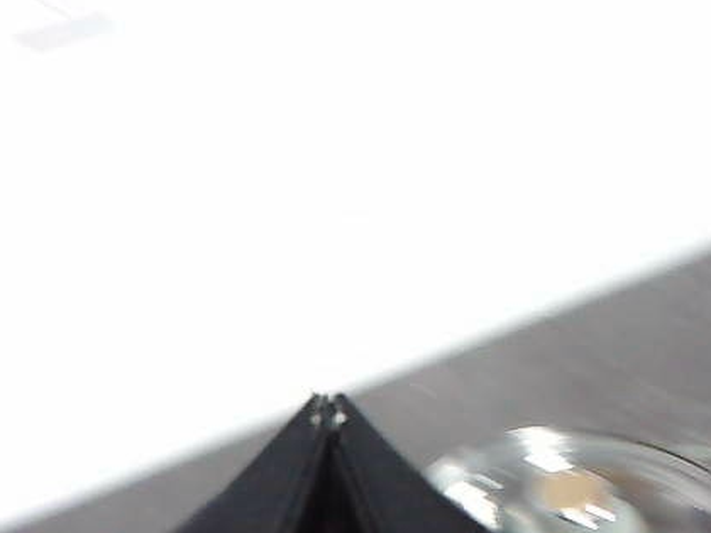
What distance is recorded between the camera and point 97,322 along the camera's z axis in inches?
31.19

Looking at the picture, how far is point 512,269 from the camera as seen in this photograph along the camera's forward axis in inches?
37.83

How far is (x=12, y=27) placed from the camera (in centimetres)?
66.9

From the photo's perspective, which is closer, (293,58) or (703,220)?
(293,58)

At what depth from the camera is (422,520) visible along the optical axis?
0.088 meters

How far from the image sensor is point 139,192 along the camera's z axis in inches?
29.88

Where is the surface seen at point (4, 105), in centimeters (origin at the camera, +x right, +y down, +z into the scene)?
(-31.9, -14.6, 69.0)

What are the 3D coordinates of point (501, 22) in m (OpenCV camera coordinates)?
(0.156, -0.260, 0.828)

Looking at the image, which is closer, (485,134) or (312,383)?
(485,134)

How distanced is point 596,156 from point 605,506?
58.2 cm

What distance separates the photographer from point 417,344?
95.8cm

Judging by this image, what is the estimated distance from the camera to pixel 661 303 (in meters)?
0.948

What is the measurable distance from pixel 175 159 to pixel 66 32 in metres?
0.151

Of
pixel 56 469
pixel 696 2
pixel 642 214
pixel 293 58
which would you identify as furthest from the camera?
pixel 642 214

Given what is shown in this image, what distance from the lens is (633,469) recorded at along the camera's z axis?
0.553 metres

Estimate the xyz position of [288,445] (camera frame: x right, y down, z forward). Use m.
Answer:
(-0.010, 0.026, 0.109)

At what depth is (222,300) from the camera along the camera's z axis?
2.751ft

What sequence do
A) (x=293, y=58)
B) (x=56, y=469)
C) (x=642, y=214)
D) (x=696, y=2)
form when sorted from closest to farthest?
(x=293, y=58) < (x=56, y=469) < (x=696, y=2) < (x=642, y=214)

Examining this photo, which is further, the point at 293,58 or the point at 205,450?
the point at 205,450

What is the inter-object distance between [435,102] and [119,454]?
0.528 metres

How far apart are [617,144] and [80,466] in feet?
2.386

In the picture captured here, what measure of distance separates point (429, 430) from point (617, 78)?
1.504ft

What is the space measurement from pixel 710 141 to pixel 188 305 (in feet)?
2.221
